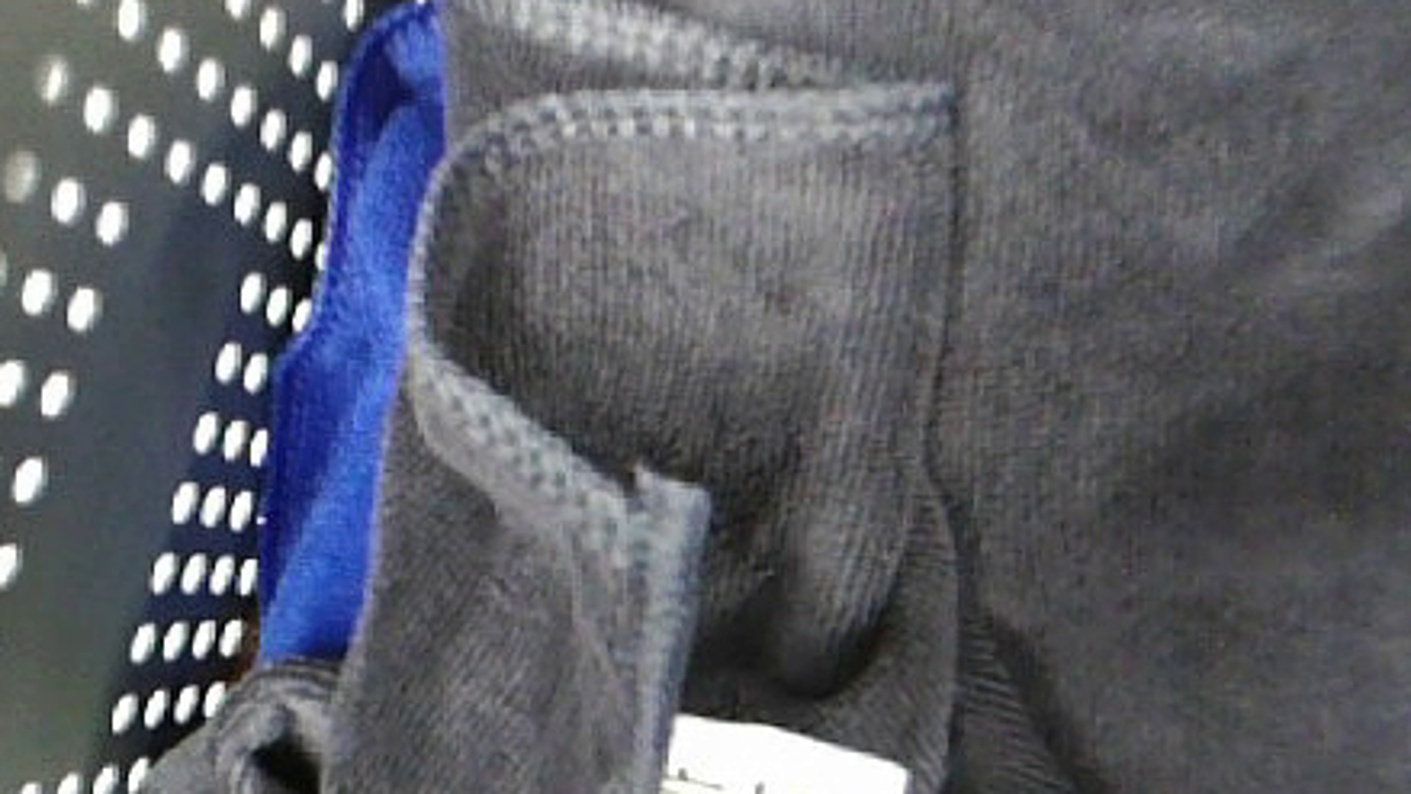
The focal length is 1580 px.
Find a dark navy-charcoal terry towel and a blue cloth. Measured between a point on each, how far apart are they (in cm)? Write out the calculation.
Dark navy-charcoal terry towel: pixel (763, 458), depth ~ 18.1 cm
Blue cloth: pixel (335, 397), depth ~ 22.4 cm
Offset in the image plane ~ 5.5 cm
Depth offset = 22.4 - 18.1 = 4.3 cm
Distance = sqrt(offset in the image plane**2 + depth offset**2) = sqrt(5.5**2 + 4.3**2) = 7.0 cm
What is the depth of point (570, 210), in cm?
17.5
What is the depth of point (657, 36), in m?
0.18
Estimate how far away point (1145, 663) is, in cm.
19.4
